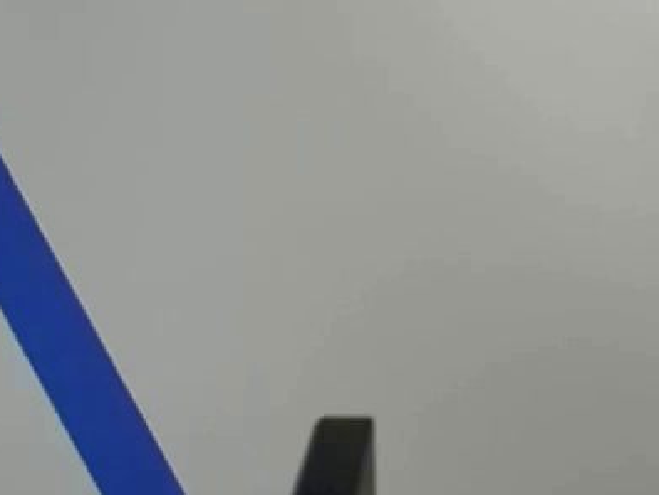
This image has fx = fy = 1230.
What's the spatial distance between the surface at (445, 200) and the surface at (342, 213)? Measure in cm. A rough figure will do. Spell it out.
Three centimetres

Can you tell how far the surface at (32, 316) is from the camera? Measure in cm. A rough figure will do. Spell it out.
Forty centimetres

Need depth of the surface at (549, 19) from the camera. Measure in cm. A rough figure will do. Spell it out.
Thirty-eight centimetres

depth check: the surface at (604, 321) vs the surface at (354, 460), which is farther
The surface at (604, 321)

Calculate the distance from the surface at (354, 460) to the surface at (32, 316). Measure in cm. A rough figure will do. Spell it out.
Twenty-eight centimetres

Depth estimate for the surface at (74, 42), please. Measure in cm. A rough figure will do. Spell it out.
Forty-one centimetres

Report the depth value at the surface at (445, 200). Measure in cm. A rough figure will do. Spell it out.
Thirty-eight centimetres

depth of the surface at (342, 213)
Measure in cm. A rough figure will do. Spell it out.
Thirty-nine centimetres

